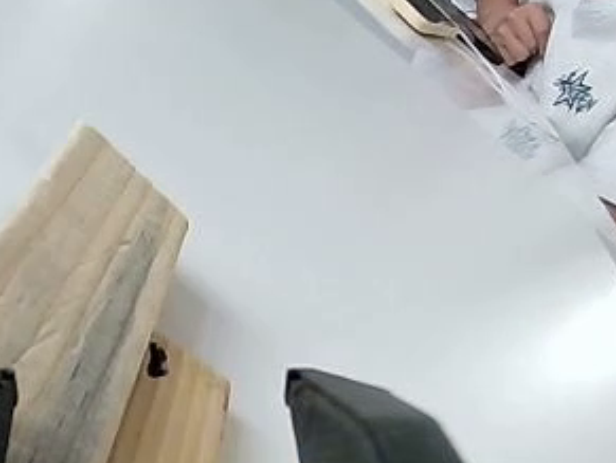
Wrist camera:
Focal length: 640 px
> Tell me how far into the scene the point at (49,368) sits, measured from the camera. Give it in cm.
The depth is 10.9cm.
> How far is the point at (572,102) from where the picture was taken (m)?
Depth: 0.969m.
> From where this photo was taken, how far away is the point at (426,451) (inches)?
Somewhere near 2.7in.
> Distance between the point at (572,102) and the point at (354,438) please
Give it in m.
About 0.970m.
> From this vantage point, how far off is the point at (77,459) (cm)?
Roughly 9.9cm.
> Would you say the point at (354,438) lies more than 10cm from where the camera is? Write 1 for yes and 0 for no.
0
